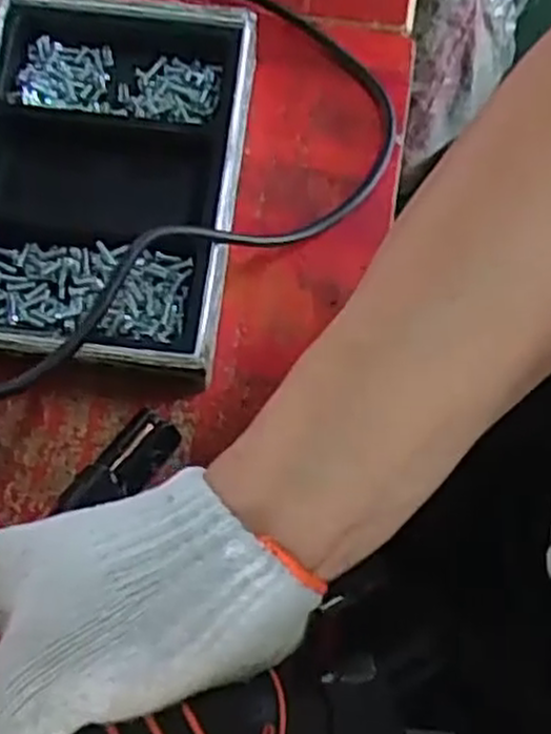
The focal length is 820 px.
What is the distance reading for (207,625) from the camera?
22.3 cm

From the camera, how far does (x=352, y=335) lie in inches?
10.60

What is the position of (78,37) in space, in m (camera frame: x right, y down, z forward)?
(-0.120, -0.199, 0.506)

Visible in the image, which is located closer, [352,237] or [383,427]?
[383,427]

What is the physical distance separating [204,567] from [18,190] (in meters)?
0.30

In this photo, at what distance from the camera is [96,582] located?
222 mm

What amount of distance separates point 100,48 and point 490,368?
13.62 inches

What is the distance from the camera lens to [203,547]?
229mm

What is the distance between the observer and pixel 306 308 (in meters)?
0.48

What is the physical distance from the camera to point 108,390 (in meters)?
0.46

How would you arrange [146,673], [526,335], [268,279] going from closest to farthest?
[146,673] → [526,335] → [268,279]

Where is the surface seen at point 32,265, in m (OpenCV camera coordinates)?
(-0.139, -0.058, 0.465)

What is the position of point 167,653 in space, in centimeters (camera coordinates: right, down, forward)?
(-2.9, 7.8, 21.7)

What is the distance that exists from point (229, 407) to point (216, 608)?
0.24 m

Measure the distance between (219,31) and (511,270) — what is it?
0.30m

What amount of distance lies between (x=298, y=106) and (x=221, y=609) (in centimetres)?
37.4

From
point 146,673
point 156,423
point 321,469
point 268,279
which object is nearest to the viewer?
point 146,673

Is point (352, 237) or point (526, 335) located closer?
point (526, 335)

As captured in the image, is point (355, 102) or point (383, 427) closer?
point (383, 427)

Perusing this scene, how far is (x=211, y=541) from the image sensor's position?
0.23 m

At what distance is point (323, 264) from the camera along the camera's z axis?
49.0cm

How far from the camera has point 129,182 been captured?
1.561 feet

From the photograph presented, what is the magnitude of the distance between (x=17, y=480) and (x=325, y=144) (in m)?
0.27
